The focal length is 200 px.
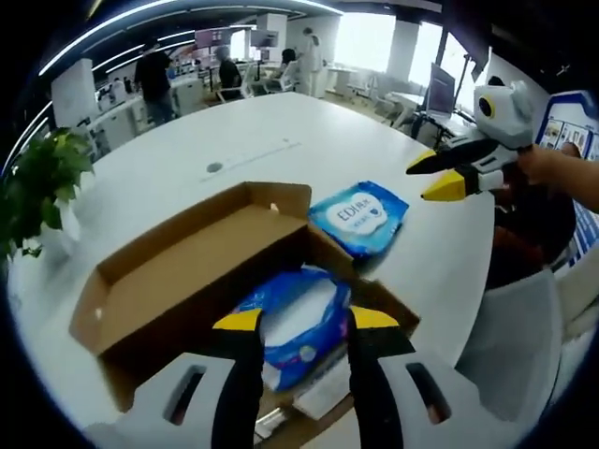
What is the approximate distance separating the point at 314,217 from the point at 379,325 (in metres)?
0.208

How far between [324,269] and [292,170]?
0.268 metres

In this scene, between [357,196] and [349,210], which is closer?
[349,210]

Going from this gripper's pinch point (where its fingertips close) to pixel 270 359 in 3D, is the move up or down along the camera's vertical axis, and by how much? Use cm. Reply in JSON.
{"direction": "down", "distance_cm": 7.7}

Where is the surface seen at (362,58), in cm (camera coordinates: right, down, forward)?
(134.5, -395.2, 338.4)

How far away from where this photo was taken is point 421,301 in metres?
0.240

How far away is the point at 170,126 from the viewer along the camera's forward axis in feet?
2.009

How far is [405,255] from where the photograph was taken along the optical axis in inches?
11.54

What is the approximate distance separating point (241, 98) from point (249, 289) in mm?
2571

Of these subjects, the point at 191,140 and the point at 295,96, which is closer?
the point at 191,140

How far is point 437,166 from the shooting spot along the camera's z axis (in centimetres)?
19.9

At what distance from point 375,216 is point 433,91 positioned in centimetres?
74.8

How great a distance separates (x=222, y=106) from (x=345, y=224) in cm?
88.3

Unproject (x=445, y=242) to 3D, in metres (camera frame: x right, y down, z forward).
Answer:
(0.272, 0.039, 0.319)

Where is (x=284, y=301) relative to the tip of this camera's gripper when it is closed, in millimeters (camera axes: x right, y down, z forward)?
(-20, 27, 60)

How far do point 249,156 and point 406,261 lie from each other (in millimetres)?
409

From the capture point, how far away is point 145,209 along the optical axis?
1.023ft

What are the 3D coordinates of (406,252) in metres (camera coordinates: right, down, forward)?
(0.167, 0.049, 0.298)

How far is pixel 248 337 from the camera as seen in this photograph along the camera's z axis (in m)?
0.070

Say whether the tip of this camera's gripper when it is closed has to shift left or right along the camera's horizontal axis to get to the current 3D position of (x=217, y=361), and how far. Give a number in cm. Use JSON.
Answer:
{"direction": "left", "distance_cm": 2.8}

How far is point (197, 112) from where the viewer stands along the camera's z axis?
2.348 feet

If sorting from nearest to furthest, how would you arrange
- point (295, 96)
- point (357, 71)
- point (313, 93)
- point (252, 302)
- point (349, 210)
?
point (252, 302) → point (349, 210) → point (295, 96) → point (313, 93) → point (357, 71)

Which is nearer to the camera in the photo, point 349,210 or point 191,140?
point 349,210

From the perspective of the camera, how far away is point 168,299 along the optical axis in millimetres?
139

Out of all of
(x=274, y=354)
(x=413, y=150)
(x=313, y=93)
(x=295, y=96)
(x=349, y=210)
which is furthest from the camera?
(x=313, y=93)

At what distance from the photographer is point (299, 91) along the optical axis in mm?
3066

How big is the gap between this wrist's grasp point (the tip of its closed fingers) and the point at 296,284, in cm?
7.6
